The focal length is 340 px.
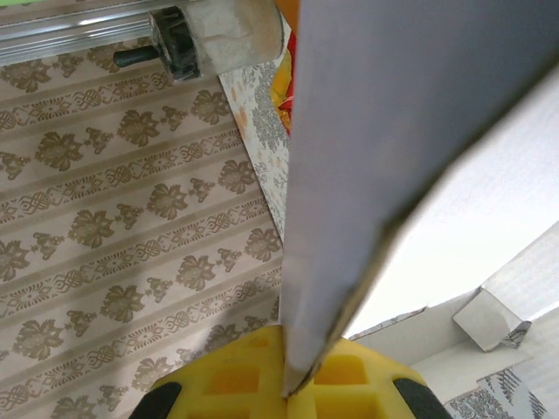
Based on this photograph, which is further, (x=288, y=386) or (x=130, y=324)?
(x=130, y=324)

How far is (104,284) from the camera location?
584 millimetres

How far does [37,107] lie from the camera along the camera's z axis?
0.565m

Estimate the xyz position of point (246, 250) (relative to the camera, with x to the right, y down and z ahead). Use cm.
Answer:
(-6.8, 8.1, 66.0)

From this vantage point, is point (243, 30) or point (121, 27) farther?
point (121, 27)

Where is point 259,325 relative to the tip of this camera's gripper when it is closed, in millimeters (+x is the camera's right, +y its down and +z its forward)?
(-44, 189, 568)

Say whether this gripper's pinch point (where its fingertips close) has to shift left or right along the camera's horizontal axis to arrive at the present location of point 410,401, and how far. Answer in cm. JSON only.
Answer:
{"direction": "right", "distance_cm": 2.0}

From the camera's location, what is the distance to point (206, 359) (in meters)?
0.071

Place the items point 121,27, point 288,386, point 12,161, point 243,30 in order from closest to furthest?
point 288,386 < point 243,30 < point 12,161 < point 121,27

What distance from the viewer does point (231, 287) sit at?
25.52 inches

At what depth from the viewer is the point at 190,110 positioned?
0.640 metres

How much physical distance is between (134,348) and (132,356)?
14 millimetres

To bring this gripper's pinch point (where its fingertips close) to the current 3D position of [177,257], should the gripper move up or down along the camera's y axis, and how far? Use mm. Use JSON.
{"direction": "down", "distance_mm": 53}

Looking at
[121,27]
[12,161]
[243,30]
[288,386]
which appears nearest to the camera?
[288,386]

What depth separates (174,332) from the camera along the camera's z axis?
2.012ft

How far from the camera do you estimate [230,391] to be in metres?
0.065

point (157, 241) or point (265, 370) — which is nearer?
point (265, 370)

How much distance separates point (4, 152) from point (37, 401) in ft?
1.337

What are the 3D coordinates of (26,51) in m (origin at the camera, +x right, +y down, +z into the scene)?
(-0.415, -0.257, 0.548)

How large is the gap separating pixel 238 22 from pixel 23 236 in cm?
50.6

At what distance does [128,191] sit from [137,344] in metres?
0.269

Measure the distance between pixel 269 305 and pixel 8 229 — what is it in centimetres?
46.4

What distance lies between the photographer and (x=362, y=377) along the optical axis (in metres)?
0.068

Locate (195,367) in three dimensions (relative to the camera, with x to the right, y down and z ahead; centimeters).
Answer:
(-1.7, 3.2, 6.8)

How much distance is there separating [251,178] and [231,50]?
371 millimetres

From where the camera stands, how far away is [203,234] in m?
0.638

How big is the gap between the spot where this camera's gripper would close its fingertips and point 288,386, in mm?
33
